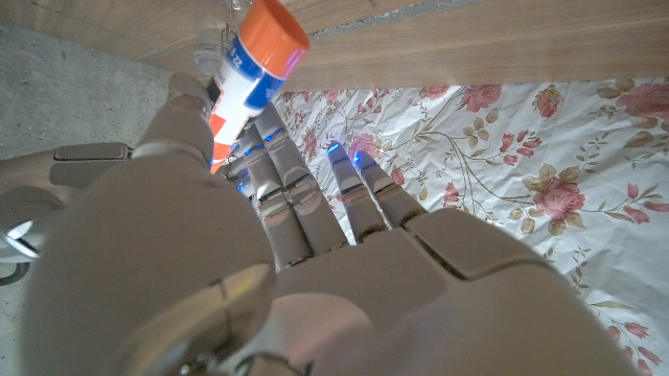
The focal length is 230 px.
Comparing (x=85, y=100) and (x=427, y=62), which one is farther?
(x=85, y=100)

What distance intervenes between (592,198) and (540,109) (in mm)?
147

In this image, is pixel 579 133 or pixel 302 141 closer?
pixel 579 133

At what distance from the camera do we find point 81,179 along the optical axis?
0.194m

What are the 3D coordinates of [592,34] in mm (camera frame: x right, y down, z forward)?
(283, -157, 253)

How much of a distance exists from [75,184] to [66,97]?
668 mm

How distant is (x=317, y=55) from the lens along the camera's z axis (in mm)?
430

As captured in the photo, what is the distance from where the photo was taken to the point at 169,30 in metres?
0.425

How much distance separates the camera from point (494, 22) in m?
0.257

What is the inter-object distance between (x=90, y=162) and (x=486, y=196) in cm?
54.0

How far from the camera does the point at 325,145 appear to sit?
69.1cm

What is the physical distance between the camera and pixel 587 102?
353 millimetres

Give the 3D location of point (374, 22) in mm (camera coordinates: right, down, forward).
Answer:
(57, -197, 294)

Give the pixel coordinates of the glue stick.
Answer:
(243,75)

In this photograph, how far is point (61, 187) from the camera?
19.1 cm

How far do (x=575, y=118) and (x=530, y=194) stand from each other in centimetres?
12.0

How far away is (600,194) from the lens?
334mm

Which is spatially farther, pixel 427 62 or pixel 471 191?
pixel 471 191
